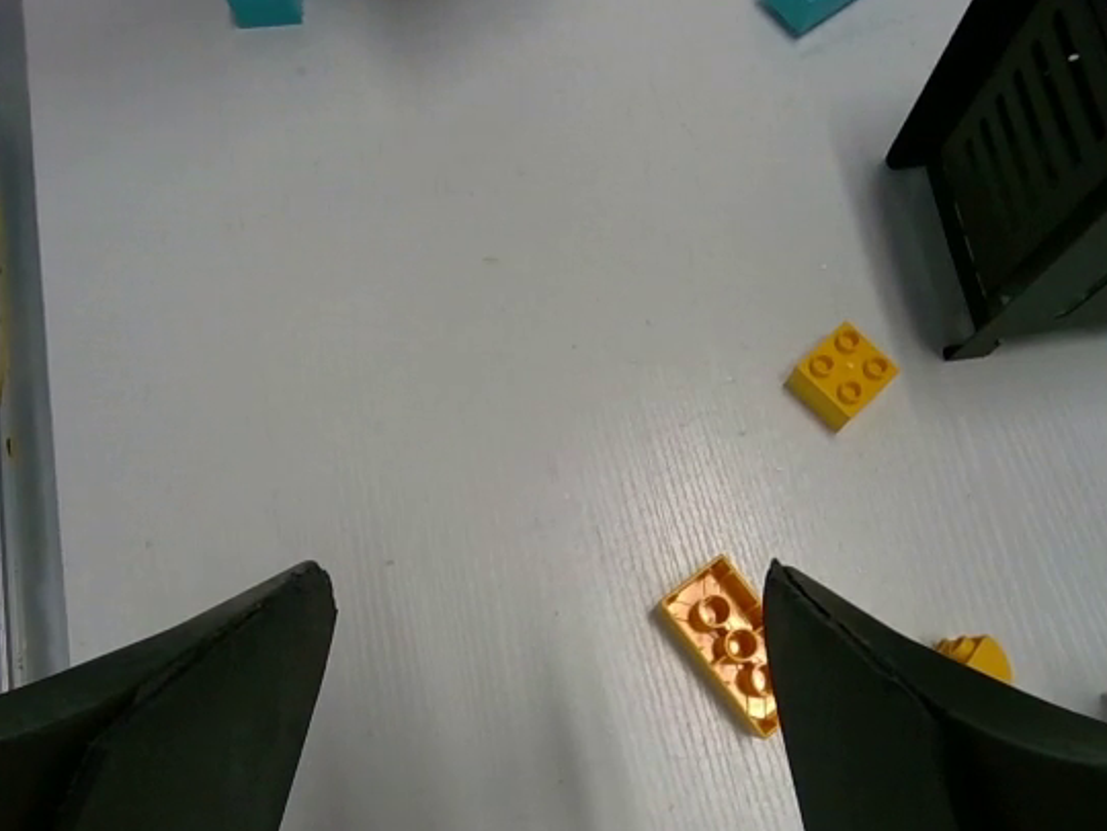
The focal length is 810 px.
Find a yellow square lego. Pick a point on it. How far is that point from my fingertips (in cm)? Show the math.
Where the fingertips would meet: at (546, 583), depth ≈ 14.9 cm
Yellow square lego: at (847, 370), depth ≈ 33.4 cm
Forward = object depth - fingertip depth = 33.4 - 14.9 = 18.5 cm
Right of the fingertips ≈ 11.7 cm
Down from the fingertips ≈ -6.8 cm
Total distance = sqrt(forward^2 + right^2 + down^2) = sqrt(18.5^2 + 11.7^2 + (-6.8)^2) = 22.9 cm
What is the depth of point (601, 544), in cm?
33.5
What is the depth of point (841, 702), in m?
0.106
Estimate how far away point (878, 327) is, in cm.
36.0
